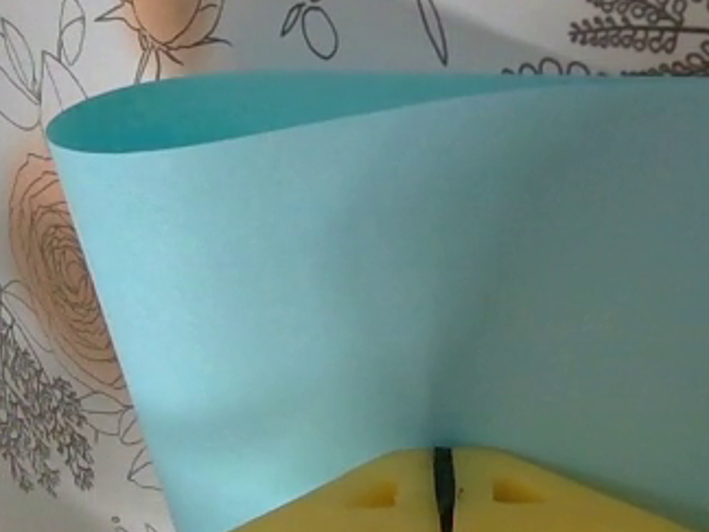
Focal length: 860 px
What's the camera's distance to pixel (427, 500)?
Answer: 7.9 cm.
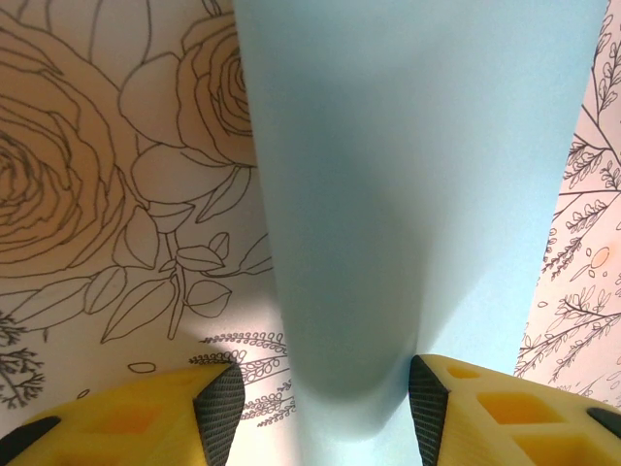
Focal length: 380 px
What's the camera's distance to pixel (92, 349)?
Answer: 7.3 cm.
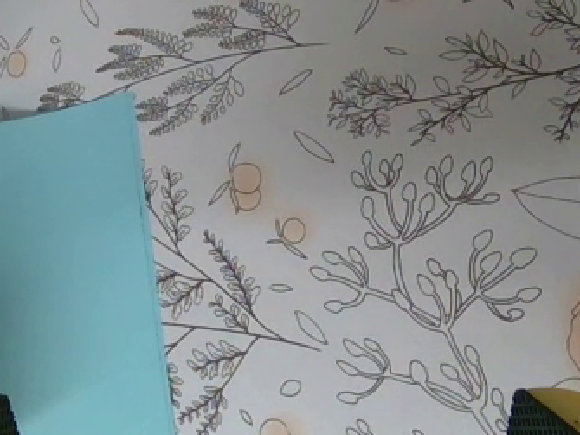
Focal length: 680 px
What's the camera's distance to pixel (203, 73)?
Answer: 19.5 cm.
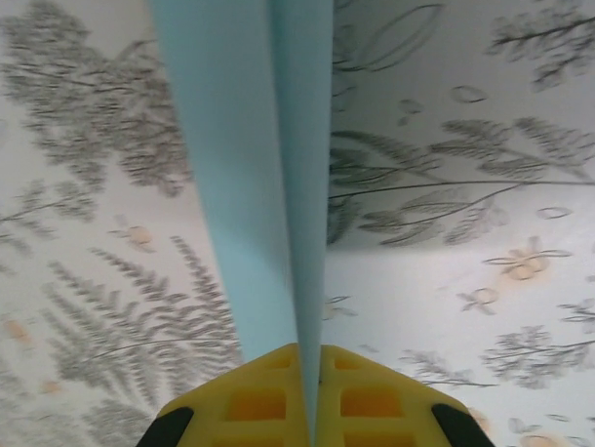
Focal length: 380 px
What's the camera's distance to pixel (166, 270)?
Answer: 14.8 cm.
